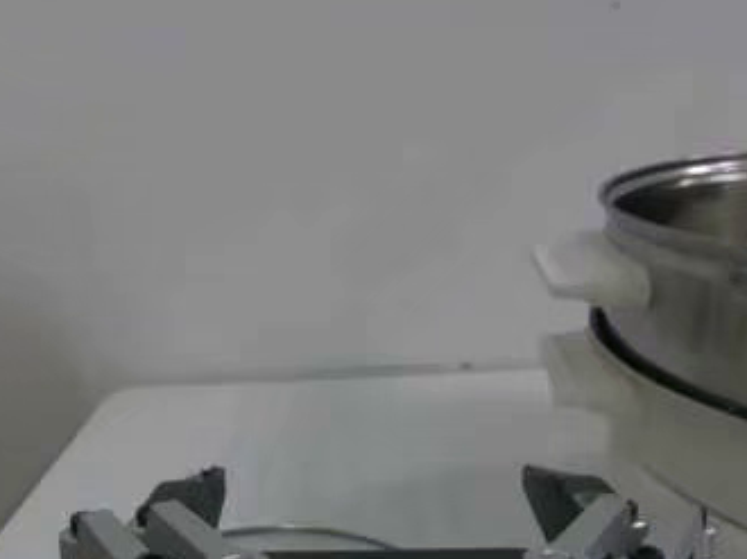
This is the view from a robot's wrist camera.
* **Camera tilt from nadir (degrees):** 72
